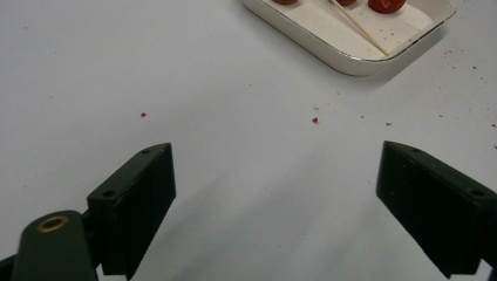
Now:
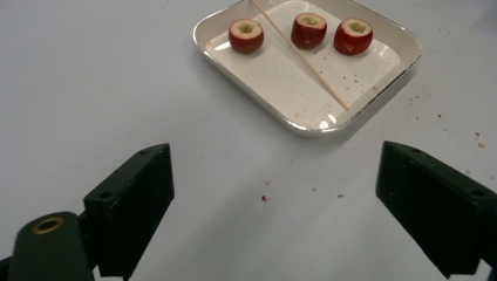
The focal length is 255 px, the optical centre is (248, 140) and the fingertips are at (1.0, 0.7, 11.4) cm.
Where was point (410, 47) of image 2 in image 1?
[443, 7]
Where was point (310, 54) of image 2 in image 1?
[347, 9]
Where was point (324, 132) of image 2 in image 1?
[369, 63]
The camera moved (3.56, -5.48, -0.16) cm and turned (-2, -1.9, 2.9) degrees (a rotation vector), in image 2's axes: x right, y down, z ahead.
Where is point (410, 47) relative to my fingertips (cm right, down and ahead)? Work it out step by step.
Match in image 1: (443, 7)
Lens distortion: small
Corrected for the turn = (443, 7) rotated by (2, 1.9, -2.9) degrees = (453, -19)
Shift in y = -19 − 47 = -66 px
Pixels from centre = -19 − 140 = -159 px
Depth = (focal length × move down − pixels from centre × move ahead) ÷ shift = (255 × (-5.48) − (-159) × (-0.16)) ÷ (-66) = (-1397.4 − 25.44) ÷ (-66) = -1422.84 ÷ (-66) = 21.6 cm
Right of the camera = (x − centre x) × depth ÷ focal length = (410 − 248) × 21.6 ÷ 255 = 13.7 cm
Down from the camera = (y − centre y) × depth ÷ focal length = (47 − 140) × 21.6 ÷ 255 = -7.9 cm
From the fingertips = (right, down, depth) − fingertips = (13.7, -7.9, 21.6) − (1.0, 0.7, 11.4) = (12.7, -8.6, 10.2) cm
Between the fingers? no
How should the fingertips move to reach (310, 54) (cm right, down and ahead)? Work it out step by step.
Match in image 1: (347, 9)
Lens distortion: small
Corrected for the turn = (347, 9) rotated by (2, 1.9, -2.9) degrees = (352, -10)
Shift in y = -10 − 54 = -64 px
Pixels from centre = -10 − 140 = -150 px
Depth = (focal length × move down − pixels from centre × move ahead) ÷ shift = (255 × (-5.48) − (-150) × (-0.16)) ÷ (-64) = (-1397.4 − 24) ÷ (-64) = -1421.4 ÷ (-64) = 22.2 cm
Right of the camera = (x − centre x) × depth ÷ focal length = (310 − 248) × 22.2 ÷ 255 = 5.4 cm
Down from the camera = (y − centre y) × depth ÷ focal length = (54 − 140) × 22.2 ÷ 255 = -7.5 cm
From the fingertips = (right, down, depth) − fingertips = (5.4, -7.5, 22.2) − (1.0, 0.7, 11.4) = (4.4, -8.2, 10.8) cm
Between the fingers? no
